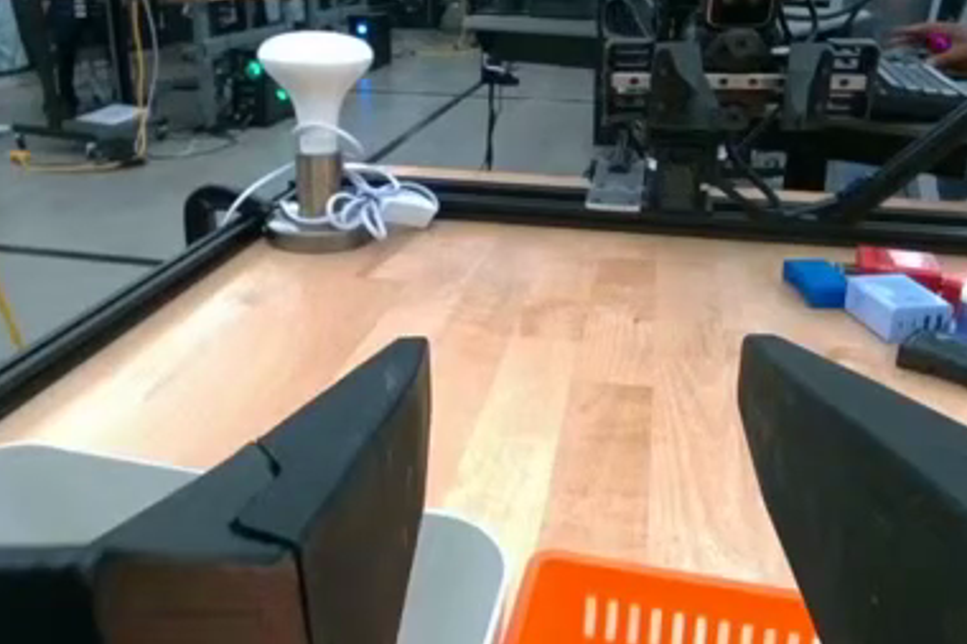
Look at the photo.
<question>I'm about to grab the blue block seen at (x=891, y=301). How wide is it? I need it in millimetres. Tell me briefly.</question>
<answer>The physical width of the blue block seen at (x=891, y=301) comes out to 66 millimetres.</answer>
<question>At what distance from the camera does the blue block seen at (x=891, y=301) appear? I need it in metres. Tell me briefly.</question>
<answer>In camera coordinates, the blue block seen at (x=891, y=301) has a depth of 0.54 metres.</answer>
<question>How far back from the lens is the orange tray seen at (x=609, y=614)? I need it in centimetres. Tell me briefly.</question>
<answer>The orange tray seen at (x=609, y=614) lies at roughly 26 centimetres from the camera.</answer>
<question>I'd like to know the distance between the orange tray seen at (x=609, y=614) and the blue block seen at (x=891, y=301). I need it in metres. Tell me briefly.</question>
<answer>Straight-line distance, the orange tray seen at (x=609, y=614) to the blue block seen at (x=891, y=301): 0.37 metres.</answer>
